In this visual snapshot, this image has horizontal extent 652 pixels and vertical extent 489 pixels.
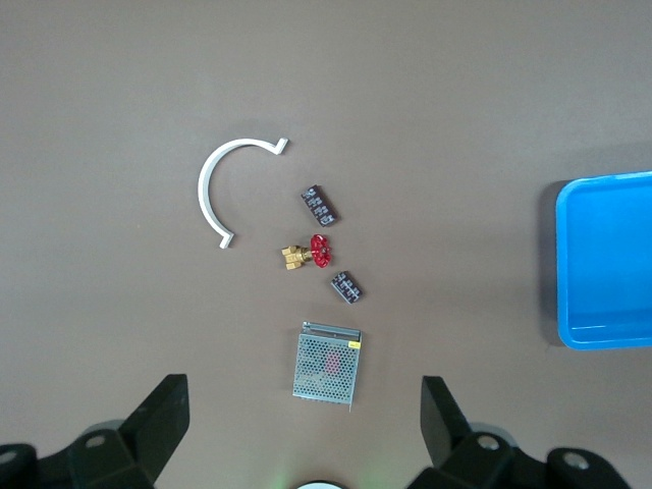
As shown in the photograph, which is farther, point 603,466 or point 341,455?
point 341,455

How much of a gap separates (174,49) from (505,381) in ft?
2.48

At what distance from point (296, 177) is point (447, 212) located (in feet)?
0.80

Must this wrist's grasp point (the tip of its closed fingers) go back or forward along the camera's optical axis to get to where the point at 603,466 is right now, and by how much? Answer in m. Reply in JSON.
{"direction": "back", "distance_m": 0.069}

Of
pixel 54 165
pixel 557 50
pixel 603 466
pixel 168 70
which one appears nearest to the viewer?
pixel 603 466

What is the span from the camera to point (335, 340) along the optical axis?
2.051 ft

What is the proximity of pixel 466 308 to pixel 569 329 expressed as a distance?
6.10 inches

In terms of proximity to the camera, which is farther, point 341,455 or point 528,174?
point 341,455

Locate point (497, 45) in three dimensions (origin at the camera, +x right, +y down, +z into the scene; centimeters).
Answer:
(24.6, -29.7, 57.2)

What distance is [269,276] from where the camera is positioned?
657 mm

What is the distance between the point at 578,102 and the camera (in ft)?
1.89

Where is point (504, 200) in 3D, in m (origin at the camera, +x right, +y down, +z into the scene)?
(0.271, -0.075, 0.607)

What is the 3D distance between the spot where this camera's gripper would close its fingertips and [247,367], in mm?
558

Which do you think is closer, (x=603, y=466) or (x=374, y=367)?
(x=603, y=466)

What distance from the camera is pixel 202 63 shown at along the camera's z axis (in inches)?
23.96

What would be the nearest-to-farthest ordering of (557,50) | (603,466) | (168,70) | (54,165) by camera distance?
(603,466), (557,50), (168,70), (54,165)

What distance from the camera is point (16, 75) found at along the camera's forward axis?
0.63 meters

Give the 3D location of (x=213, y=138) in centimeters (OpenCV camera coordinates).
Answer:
(-18.4, -17.6, 62.6)

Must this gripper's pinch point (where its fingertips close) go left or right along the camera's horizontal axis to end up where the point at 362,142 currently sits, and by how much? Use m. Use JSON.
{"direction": "right", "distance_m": 0.061}

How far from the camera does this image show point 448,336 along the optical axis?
64.9 centimetres

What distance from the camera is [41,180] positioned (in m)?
0.66

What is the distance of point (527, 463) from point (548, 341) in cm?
62.1

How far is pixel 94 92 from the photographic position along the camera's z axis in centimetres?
62.9

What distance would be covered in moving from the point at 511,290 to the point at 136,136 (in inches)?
25.78

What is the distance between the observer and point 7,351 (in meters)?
0.72

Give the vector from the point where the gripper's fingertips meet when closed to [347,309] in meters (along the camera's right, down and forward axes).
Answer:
(0.041, 0.038, 0.491)

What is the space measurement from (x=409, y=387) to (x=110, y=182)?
0.61m
